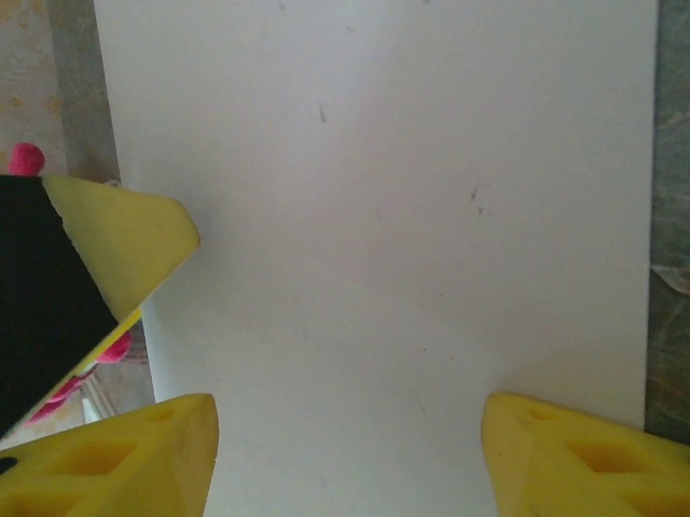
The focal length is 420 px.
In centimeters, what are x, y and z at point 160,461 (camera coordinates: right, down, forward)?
(-3.0, 3.3, 6.7)

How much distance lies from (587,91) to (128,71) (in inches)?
7.83

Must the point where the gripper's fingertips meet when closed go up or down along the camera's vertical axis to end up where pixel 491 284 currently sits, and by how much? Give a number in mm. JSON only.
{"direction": "up", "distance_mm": 29}

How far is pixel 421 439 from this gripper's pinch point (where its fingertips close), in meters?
0.03

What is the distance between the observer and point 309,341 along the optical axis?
0.14m

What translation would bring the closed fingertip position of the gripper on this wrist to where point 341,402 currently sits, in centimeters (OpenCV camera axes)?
(-0.3, 1.1, 3.8)

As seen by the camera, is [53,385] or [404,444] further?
[404,444]

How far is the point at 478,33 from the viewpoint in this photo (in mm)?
79

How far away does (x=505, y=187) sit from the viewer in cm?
8.1

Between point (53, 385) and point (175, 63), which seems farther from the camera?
point (175, 63)

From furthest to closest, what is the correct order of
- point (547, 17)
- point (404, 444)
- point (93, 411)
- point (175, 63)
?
point (93, 411)
point (175, 63)
point (404, 444)
point (547, 17)

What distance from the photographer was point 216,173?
0.16 metres

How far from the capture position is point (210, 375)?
0.649ft

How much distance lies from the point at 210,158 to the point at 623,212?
5.33 inches

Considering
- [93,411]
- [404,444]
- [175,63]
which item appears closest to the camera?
[404,444]

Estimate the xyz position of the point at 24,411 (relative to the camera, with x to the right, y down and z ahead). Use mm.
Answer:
(-64, 31, 82)

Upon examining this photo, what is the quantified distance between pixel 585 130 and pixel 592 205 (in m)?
0.01

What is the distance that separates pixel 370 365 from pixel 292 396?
0.05m

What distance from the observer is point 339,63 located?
0.10 meters

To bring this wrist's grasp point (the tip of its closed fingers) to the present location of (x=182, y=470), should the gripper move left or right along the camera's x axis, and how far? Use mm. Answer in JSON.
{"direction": "left", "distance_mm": 31}

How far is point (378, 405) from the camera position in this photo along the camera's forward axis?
0.391ft

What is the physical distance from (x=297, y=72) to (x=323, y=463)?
0.417 ft

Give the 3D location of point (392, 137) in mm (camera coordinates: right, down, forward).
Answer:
(10, -27, 97)

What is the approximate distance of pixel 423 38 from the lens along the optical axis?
3.42 inches

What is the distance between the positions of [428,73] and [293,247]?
0.07 m

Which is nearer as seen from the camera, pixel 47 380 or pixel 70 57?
pixel 47 380

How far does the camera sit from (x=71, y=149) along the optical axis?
304mm
